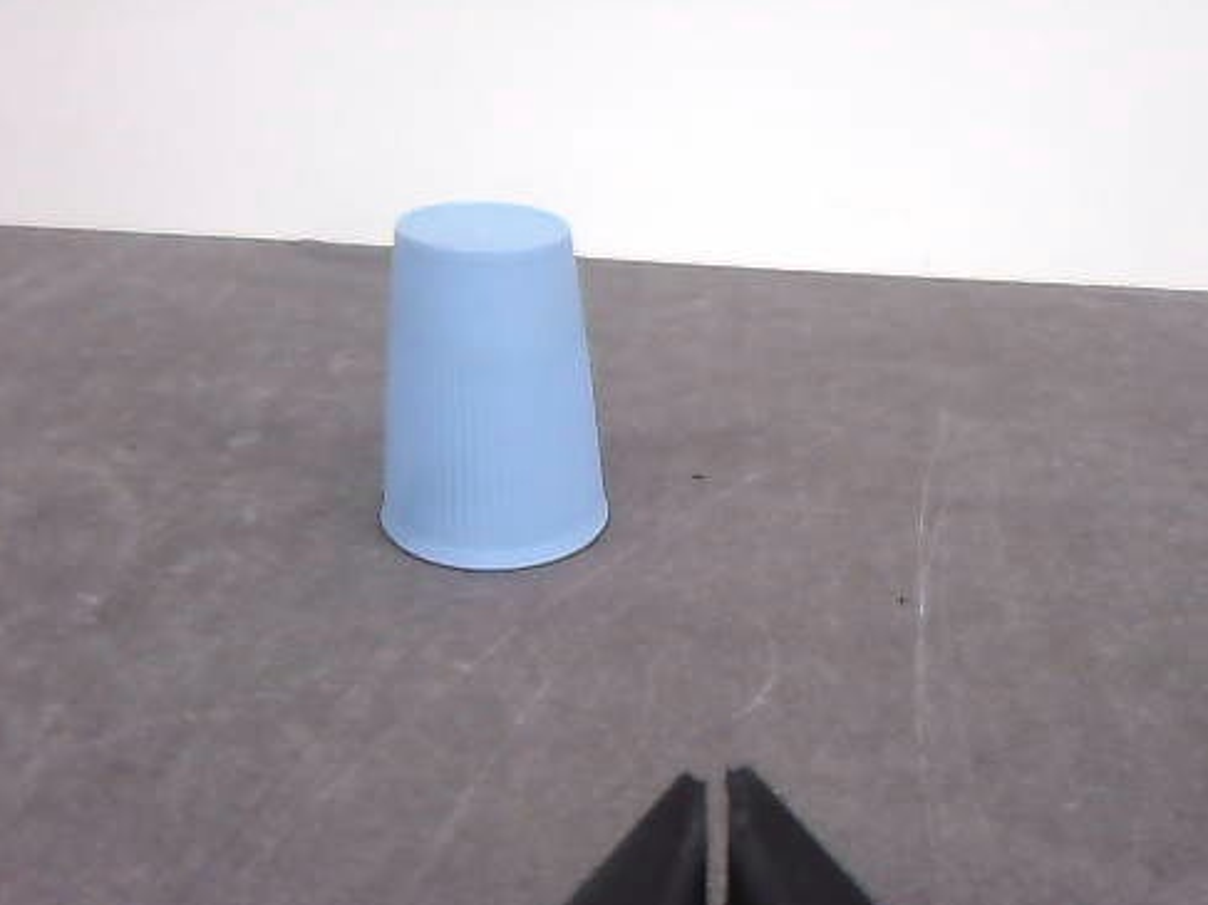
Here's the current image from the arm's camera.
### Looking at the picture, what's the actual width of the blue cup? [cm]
Approximately 6.8 centimeters.

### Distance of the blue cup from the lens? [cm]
Approximately 36.8 centimeters.

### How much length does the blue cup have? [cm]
Approximately 12.3 centimeters.

